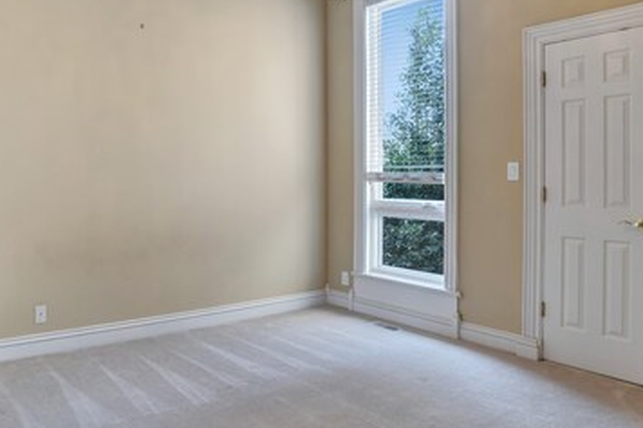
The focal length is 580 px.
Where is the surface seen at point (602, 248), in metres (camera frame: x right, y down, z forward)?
(1.65, 0.19, 3.74)

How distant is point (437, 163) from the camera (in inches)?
180

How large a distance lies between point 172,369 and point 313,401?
37.0 inches

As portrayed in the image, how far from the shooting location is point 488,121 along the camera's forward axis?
418 centimetres

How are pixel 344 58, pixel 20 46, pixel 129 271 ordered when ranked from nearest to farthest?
pixel 20 46, pixel 129 271, pixel 344 58

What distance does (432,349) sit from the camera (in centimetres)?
417

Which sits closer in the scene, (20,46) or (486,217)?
(20,46)

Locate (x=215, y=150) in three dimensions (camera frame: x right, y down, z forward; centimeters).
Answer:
(-85, -51, 454)

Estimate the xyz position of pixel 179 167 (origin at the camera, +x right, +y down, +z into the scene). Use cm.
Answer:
(-109, -36, 432)

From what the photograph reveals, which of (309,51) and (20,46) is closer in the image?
(20,46)

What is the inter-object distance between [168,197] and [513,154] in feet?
8.03

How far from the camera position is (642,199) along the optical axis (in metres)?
3.55

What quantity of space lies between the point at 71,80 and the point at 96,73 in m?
0.19

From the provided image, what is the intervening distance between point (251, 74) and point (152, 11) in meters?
1.00

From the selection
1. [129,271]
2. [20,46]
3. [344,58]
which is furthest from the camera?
[344,58]

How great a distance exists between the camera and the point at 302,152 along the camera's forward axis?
204 inches

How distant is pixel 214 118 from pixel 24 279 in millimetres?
1840

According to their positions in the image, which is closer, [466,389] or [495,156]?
[466,389]

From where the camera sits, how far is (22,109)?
3482mm

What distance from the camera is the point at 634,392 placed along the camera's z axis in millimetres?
3524

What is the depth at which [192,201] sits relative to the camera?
442 cm

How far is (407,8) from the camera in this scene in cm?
469

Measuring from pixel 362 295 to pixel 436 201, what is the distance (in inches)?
42.4
